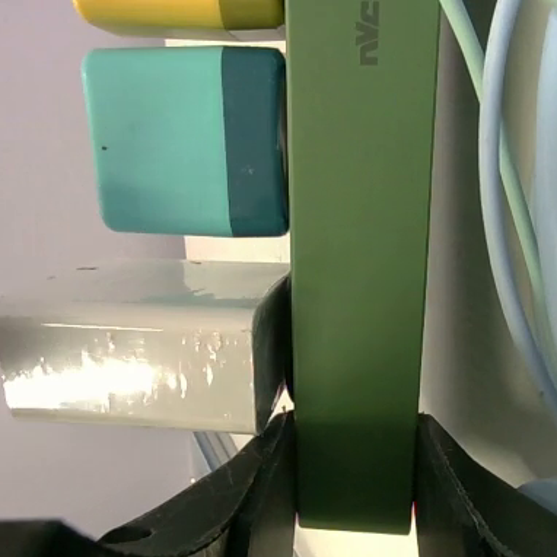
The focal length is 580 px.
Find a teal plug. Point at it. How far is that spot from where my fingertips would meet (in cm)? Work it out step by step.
Where the fingertips would meet: pixel (356, 428), depth ≈ 14.9 cm
Teal plug: pixel (185, 120), depth ≈ 11.8 cm
Forward = object depth - fingertip depth = 11.8 - 14.9 = -3.1 cm
Right of the fingertips ≈ -3.5 cm
Down from the fingertips ≈ -6.7 cm
Total distance = √(forward² + right² + down²) = √((-3.1)² + (-3.5)² + (-6.7)²) = 8.2 cm
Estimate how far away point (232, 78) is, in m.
0.114
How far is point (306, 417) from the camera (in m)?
0.127
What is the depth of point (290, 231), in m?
0.115
